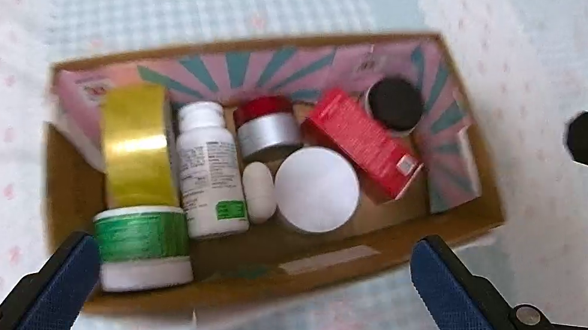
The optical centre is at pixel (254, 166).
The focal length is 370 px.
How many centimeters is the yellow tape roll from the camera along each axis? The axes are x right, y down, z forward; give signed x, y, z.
(-7.4, -0.8, 22.3)
